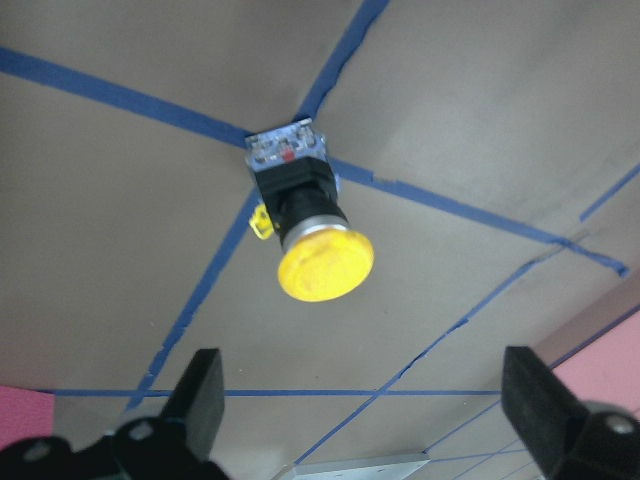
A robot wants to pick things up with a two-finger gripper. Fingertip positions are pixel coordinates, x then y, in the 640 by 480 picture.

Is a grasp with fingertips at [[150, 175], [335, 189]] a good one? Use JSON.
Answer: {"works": false, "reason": "finger_hits_object"}

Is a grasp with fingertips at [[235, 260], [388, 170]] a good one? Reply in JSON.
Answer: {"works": true}

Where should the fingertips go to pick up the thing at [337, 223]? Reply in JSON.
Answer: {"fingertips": [[241, 240], [378, 194]]}

